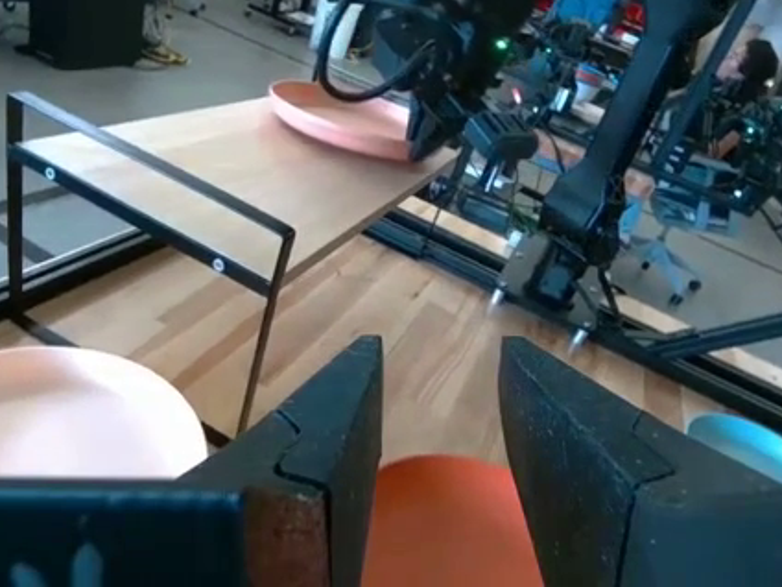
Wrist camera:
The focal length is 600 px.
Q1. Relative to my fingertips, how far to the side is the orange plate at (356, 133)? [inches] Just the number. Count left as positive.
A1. 1.8

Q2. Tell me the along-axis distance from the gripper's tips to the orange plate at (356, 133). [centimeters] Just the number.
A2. 44.6

